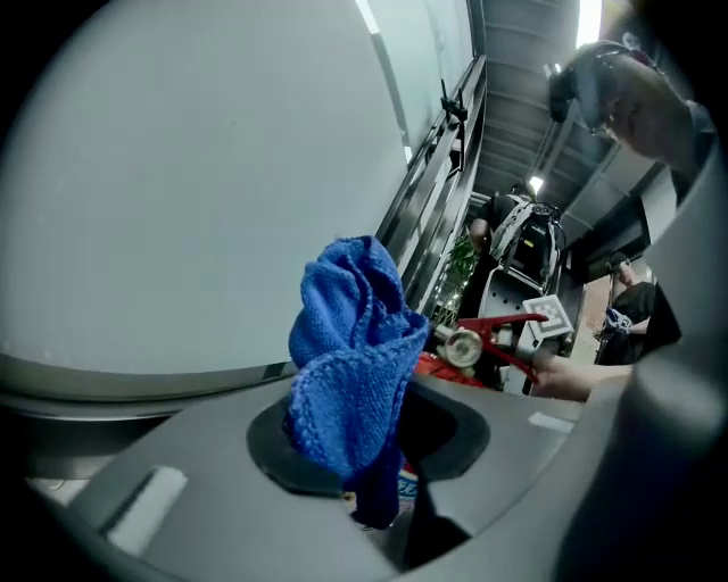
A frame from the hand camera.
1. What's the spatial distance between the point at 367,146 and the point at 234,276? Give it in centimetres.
32.6
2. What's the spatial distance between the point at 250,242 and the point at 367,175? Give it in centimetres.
26.9
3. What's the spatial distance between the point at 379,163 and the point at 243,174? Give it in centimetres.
29.4
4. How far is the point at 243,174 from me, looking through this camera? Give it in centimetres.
14.2
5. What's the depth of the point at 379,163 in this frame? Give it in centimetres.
33.0
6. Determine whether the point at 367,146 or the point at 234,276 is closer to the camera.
point at 234,276
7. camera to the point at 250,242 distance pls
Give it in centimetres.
18.6
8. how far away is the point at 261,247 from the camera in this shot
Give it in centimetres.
20.1
